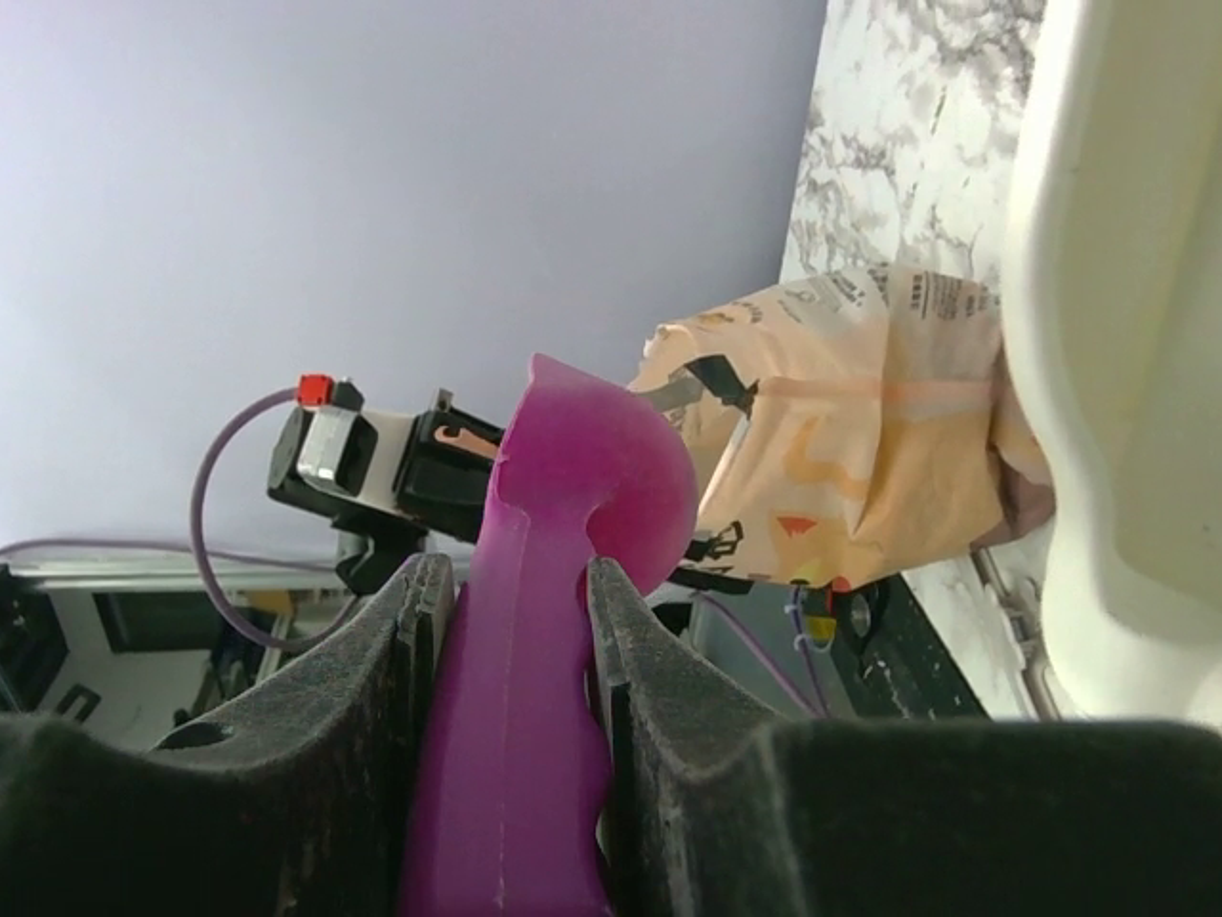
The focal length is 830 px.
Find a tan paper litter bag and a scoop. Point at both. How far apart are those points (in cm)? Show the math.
Tan paper litter bag: at (829, 390), depth ≈ 35.2 cm
Scoop: at (594, 488), depth ≈ 17.4 cm
Offset across the image ≈ 11.5 cm
Depth offset = 35.2 - 17.4 = 17.8 cm
Distance = sqrt(offset across the image^2 + depth offset^2) = sqrt(11.5^2 + 17.8^2) = 21.2 cm
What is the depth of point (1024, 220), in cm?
19.6
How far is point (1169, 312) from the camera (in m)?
0.223
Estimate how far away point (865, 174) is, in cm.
59.8
